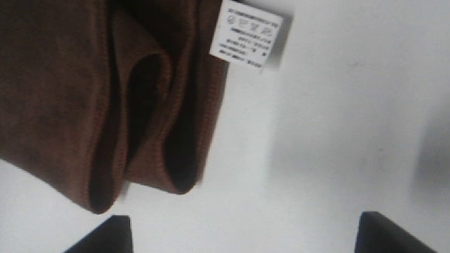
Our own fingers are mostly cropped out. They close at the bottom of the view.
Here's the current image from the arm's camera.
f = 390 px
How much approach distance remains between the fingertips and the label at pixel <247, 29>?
81 millimetres
